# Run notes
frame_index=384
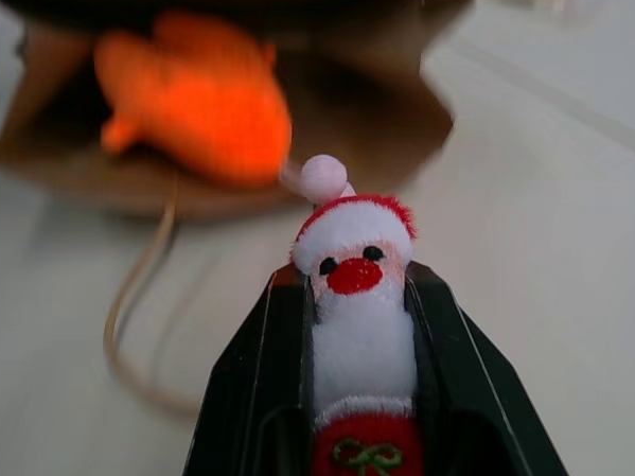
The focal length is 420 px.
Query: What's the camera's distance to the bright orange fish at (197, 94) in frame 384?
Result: 6.7 in
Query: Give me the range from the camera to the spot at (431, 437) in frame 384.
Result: 2.4 in
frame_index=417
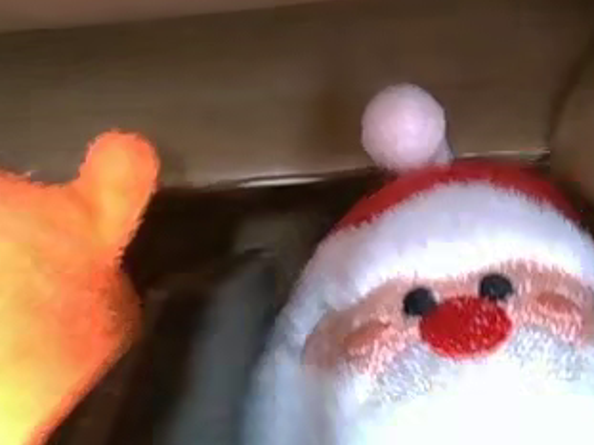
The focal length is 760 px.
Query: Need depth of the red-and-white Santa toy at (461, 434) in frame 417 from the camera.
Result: 3.1 in
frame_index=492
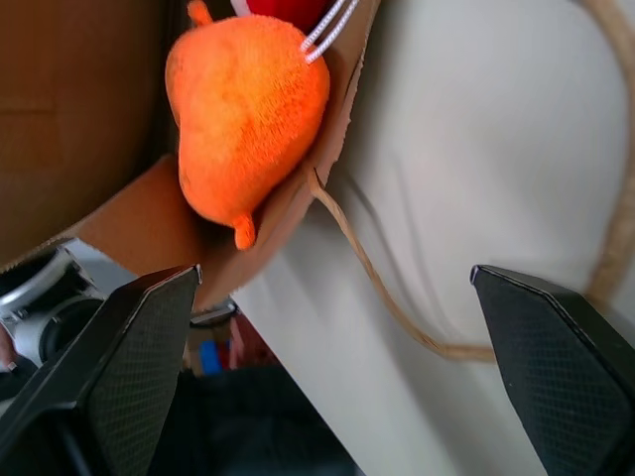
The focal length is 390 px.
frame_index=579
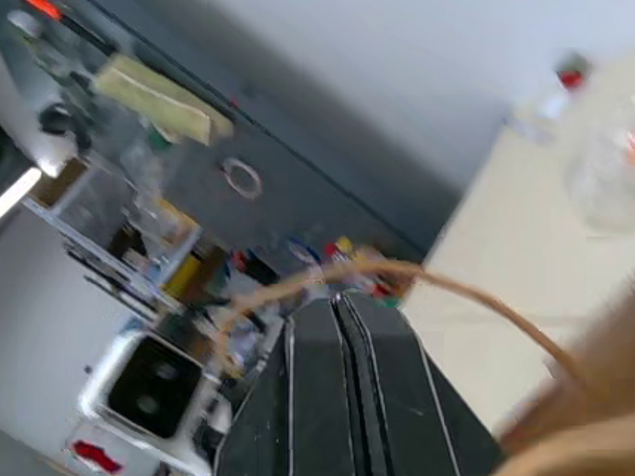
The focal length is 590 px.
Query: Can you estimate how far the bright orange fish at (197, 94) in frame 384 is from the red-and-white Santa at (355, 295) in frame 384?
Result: 5.1 in
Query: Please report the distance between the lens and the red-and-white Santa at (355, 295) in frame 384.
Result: 3.0 in
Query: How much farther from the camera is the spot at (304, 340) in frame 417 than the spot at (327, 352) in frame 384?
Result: 0.9 in
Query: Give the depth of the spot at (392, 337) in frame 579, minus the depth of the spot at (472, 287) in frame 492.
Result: -1.2 in
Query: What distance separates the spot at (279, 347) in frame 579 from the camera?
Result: 2.9 in
